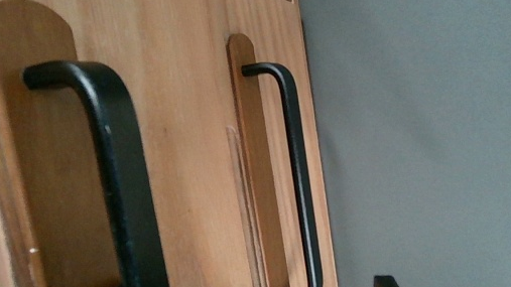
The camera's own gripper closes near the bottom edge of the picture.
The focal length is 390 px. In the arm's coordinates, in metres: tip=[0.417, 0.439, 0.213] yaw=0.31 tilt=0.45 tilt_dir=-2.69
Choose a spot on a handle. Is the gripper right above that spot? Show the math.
Handle: pixel (103, 93)
Spot straight below the gripper: (254, 282)
Offset right in the image ≈ -0.017 m
Offset up in the image ≈ 0.077 m
Image right, in the arm's axes = (cos(yaw), sin(yaw)) = (cos(0.31), sin(0.31)) = (0.952, 0.305)
Image up, in the arm's axes = (-sin(yaw), cos(yaw)) = (-0.305, 0.952)
Move = offset right × image right + offset up × image up = -0.017 × (0.952, 0.305) + 0.077 × (-0.305, 0.952) = (-0.040, 0.068) m
New position = tip + move = (0.417, 0.439) + (-0.040, 0.068) = (0.377, 0.507) m
Distance to move = √((-0.040)² + 0.068²) = 0.079 m
Lined up (within 0.02 m)? 0.079 ≥ 0.02, so no
